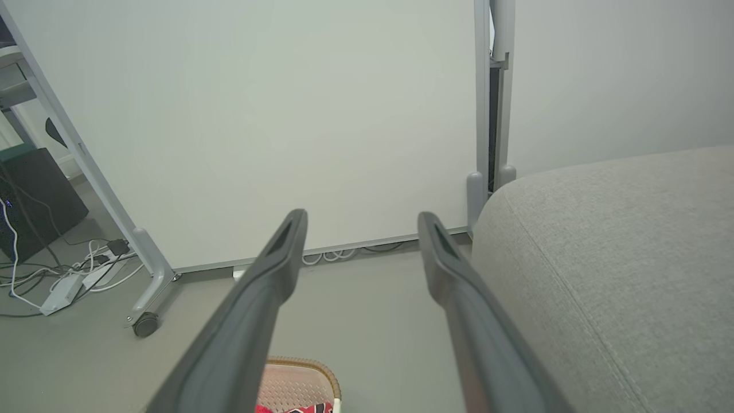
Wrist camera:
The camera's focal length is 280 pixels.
**Question:** Is pixel (338, 377) less than 100 centimetres from the camera? Yes or no?
**Answer:** Yes.

**Question:** Tell me the distance from the camera to pixel (292, 47). Use cm. Roughly is fine. Say it as you would aloud.
**Answer:** Fifty-seven centimetres.

**Question:** How far does pixel (338, 377) sit from pixel (292, 47), in cm? Roughly is fine. Say it as you would aloud.
**Answer:** Sixty-eight centimetres.

**Question:** Could you estimate how far pixel (71, 215) is from the camera, in cm? Roughly is fine. Say it as you would aloud.
**Answer:** One hundred forty-nine centimetres.

**Question:** Is pixel (610, 220) at less than 54 centimetres from the camera? Yes or no?
**Answer:** Yes.

**Question:** Report the depth value at pixel (615, 156). Use cm. Roughly is fine. Say it as you would aloud.
**Answer:** Sixty-seven centimetres.

